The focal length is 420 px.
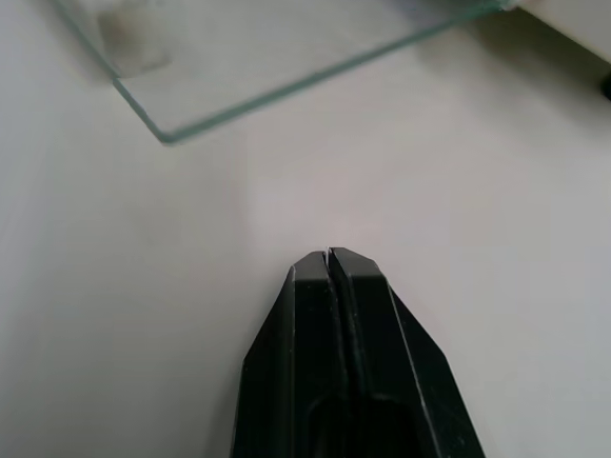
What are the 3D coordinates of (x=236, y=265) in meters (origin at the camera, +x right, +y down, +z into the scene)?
(-0.017, 0.009, 0.101)

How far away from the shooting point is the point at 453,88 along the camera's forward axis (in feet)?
0.487

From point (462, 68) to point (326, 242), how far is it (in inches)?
3.80

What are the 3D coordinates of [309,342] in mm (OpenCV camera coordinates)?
(1, 17, 62)

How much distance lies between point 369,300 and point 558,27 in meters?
0.141

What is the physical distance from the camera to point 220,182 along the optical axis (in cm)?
11.1

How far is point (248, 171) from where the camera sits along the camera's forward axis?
0.114 metres

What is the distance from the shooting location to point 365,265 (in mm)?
81

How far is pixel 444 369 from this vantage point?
0.207 feet

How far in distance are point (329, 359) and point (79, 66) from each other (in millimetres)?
118

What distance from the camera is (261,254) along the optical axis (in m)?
0.103

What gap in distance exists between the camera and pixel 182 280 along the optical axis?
9.7 centimetres

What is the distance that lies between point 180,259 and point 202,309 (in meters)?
0.014

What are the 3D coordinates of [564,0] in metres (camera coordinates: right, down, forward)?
(0.088, -0.078, 0.139)

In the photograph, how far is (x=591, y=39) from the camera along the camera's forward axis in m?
0.140

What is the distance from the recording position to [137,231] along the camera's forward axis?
0.337 feet

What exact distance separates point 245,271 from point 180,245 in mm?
17
